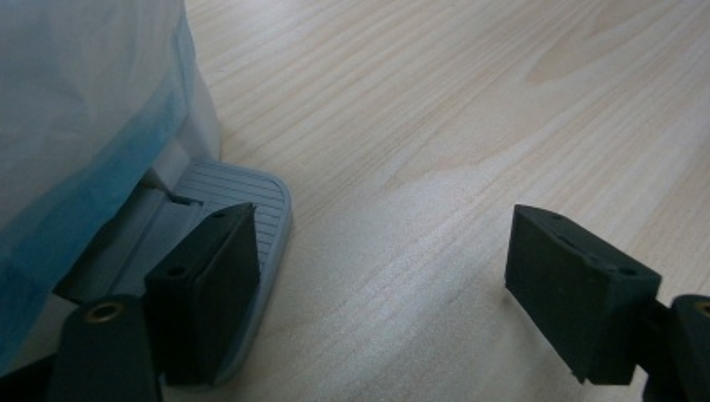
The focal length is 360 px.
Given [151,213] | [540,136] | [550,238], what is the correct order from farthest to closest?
[540,136], [151,213], [550,238]

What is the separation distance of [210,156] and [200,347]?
0.08 meters

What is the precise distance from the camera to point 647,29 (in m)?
0.18

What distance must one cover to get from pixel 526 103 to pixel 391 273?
0.10 metres

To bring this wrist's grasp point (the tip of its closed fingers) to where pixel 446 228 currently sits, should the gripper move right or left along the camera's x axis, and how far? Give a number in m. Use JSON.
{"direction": "right", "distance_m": 0.022}

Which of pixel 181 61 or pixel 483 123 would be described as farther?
pixel 483 123

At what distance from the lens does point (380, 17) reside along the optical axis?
201mm

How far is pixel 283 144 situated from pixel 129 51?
90 mm

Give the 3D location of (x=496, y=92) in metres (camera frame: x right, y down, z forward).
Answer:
(0.063, -0.049, 0.163)

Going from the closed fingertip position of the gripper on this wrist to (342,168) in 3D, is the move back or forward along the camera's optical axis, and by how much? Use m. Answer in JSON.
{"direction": "forward", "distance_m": 0.030}

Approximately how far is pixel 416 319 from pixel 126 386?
8.0cm

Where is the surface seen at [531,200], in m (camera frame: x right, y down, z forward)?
(0.064, 0.000, 0.131)

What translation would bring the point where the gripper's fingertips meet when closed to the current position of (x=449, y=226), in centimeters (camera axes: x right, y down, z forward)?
(2.3, 0.1, 1.3)

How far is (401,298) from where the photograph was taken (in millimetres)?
114

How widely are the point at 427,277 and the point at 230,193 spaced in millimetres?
72

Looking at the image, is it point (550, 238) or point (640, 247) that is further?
point (640, 247)

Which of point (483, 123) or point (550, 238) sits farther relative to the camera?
point (483, 123)

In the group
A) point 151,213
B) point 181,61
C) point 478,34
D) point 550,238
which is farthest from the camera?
point 478,34

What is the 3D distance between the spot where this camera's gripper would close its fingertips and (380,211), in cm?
1.8

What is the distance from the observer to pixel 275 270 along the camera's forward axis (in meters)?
0.12

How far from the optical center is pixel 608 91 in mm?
160

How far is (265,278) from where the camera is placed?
0.11 meters

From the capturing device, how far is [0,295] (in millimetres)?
62

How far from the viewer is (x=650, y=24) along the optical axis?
18.6 centimetres

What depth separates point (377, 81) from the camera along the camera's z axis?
0.562ft

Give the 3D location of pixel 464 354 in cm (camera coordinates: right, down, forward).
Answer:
(3.1, 4.4, 10.4)

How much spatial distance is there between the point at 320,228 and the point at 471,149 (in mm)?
68
